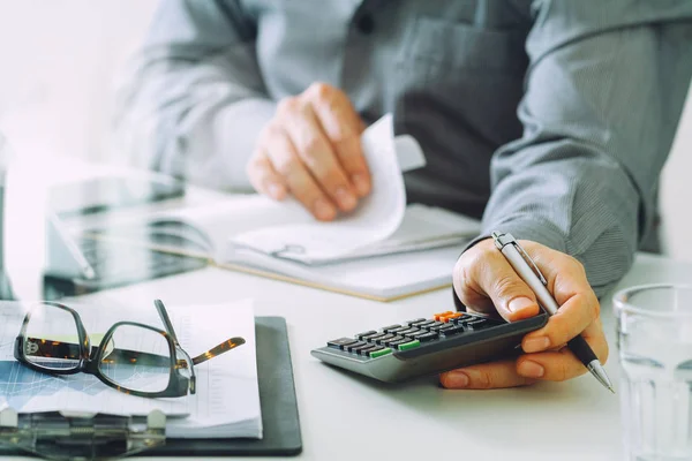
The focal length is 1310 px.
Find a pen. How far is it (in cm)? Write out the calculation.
Pixel: (547, 301)
Endpoints: (498, 232), (614, 393)
Apparent size = √((614 − 498)² + (393 − 232)²) = 198 px
Real size ≈ 13.9 cm
Depth = focal length × real size / apparent size = 1310 × 13.9 / 198 = 92.0 cm
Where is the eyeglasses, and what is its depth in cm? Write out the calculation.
Pixel: (113, 353)
Endpoints: (19, 337), (242, 344)
Apparent size = √((242 − 19)² + (344 − 337)²) = 223 px
Real size ≈ 14.8 cm
Depth = focal length × real size / apparent size = 1310 × 14.8 / 223 = 86.9 cm
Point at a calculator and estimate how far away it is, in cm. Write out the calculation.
Pixel: (427, 346)
Endpoints: (314, 355), (547, 320)
Apparent size = √((547 − 314)² + (355 − 320)²) = 236 px
Real size ≈ 15.7 cm
Depth = focal length × real size / apparent size = 1310 × 15.7 / 236 = 87.1 cm
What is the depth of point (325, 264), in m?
1.181
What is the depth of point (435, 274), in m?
1.141
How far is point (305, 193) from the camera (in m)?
1.313
